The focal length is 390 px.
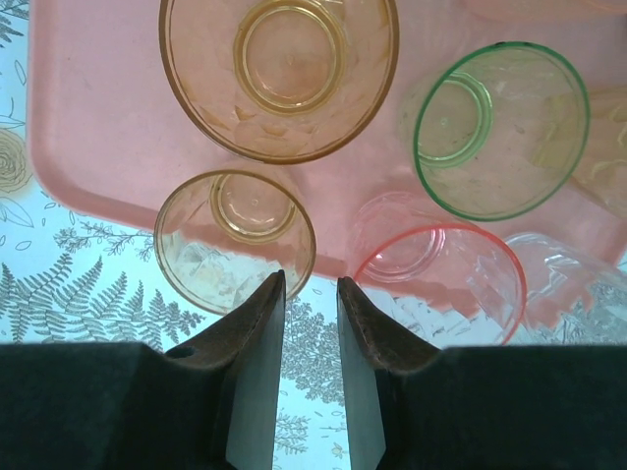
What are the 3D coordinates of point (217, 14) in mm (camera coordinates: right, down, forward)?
(-52, -120, 209)

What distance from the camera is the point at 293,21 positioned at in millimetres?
210

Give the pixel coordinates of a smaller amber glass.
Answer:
(235, 240)

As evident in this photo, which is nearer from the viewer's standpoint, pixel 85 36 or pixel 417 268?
pixel 85 36

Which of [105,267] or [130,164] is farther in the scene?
[105,267]

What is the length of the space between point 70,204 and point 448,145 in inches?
9.32

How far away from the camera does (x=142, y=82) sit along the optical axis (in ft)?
0.726

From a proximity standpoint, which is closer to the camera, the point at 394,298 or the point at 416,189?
the point at 416,189

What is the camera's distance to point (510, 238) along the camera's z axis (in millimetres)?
261

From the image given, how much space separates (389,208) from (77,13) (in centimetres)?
21.0

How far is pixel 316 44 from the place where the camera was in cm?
21.4

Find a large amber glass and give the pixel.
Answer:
(279,73)

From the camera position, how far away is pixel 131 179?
242 mm

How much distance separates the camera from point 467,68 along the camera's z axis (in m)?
0.220

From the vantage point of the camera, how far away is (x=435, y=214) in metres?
0.254

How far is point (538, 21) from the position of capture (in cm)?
21.2

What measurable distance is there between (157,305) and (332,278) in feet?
0.420

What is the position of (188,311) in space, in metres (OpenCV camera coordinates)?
(-0.091, 0.055, 0.282)

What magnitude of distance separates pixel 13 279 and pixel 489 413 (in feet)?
1.076
